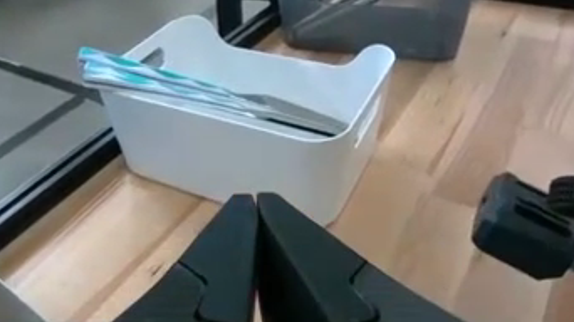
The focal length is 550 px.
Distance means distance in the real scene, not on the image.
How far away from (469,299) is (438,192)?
0.304ft

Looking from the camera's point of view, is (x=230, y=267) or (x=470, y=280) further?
(x=470, y=280)

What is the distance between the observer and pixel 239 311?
62mm

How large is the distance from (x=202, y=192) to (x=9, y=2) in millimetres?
3283

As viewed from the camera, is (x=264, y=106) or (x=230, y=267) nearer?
(x=230, y=267)

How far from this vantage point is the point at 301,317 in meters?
0.07

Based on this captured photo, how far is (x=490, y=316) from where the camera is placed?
32.7 centimetres

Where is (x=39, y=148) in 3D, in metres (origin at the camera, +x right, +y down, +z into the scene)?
(-0.914, -0.044, 1.902)

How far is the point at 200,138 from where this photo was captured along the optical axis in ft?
1.18

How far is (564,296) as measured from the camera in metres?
0.34

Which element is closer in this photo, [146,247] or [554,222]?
[554,222]

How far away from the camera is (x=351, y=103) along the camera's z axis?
43.4 centimetres

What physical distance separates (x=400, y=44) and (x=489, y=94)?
10.3cm

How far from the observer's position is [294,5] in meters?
0.58

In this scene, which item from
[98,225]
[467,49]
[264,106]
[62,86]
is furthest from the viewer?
[62,86]

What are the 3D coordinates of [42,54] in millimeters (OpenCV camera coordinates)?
(-1191, -518, 2490)

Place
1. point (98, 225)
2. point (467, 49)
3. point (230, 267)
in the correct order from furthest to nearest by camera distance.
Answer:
point (467, 49)
point (98, 225)
point (230, 267)

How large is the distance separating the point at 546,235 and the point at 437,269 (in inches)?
4.40

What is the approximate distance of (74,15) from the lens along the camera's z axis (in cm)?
285.9

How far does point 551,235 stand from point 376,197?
0.16 meters

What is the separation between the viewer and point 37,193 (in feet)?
1.25

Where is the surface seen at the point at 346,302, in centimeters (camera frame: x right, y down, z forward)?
(0.7, 1.6, 6.6)

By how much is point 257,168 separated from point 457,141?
184mm
